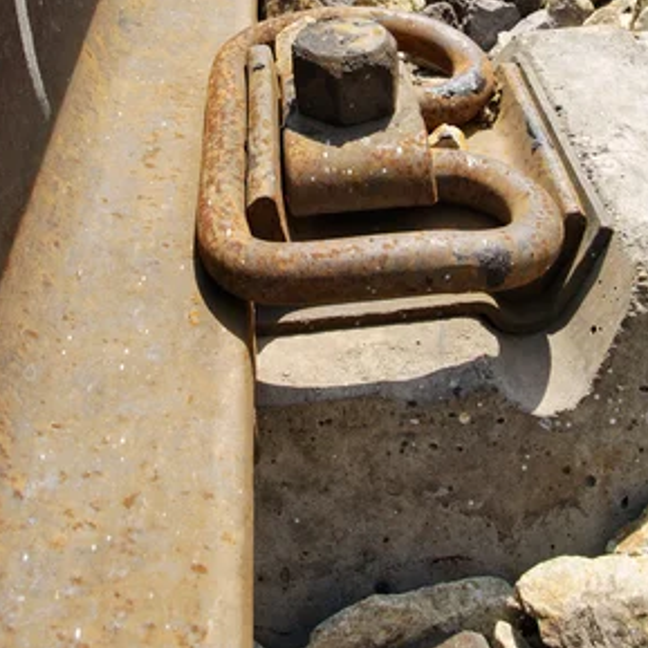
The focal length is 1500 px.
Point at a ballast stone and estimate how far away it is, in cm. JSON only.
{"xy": [391, 633], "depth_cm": 50.6}
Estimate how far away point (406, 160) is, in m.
0.538
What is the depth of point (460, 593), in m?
0.518
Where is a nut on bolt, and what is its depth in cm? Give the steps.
Position in the image: (346, 72)
Endpoints: (315, 21), (373, 122)
Apparent size = √((373 - 315)² + (122 - 21)²) = 116 px
Physical size ≈ 4.2 cm
Distance = focal length · physical size / apparent size = 1500 · 4.2 / 116 = 54.3 cm
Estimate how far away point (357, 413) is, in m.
0.519
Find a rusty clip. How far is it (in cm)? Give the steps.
Position in the image: (391, 250)
Endpoints: (202, 178), (557, 209)
Apparent size = √((557 - 202)² + (209 - 178)²) = 356 px
Physical size ≈ 11.7 cm
Distance = focal length · physical size / apparent size = 1500 · 11.7 / 356 = 49.3 cm
